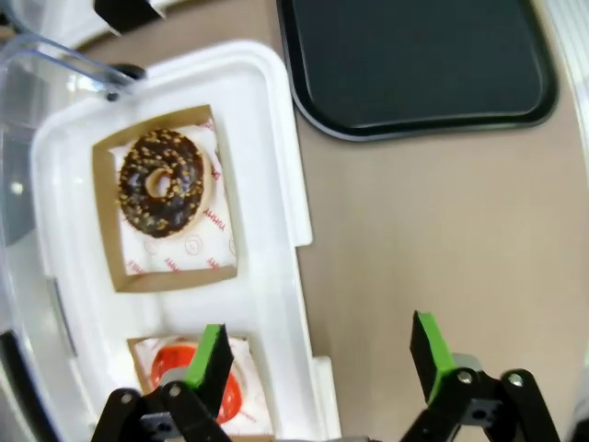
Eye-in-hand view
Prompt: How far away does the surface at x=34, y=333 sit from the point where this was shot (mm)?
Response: about 296 mm

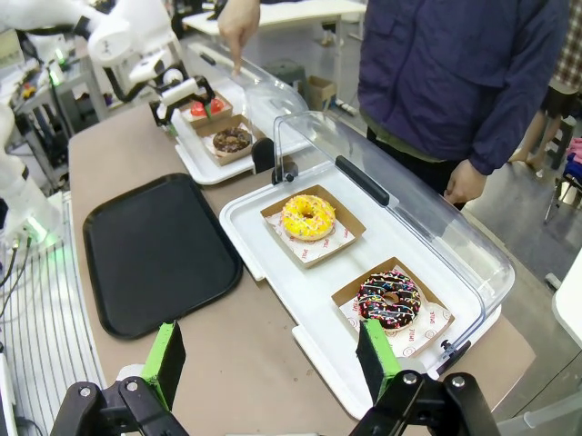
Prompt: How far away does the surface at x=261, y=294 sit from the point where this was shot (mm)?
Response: about 525 mm

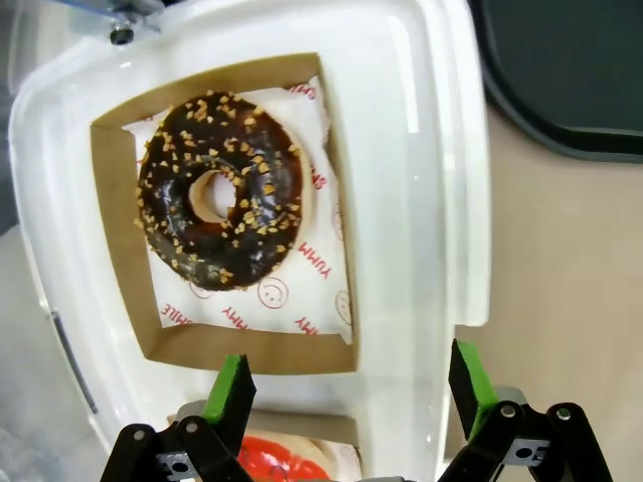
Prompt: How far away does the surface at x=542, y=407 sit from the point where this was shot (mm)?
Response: about 188 mm

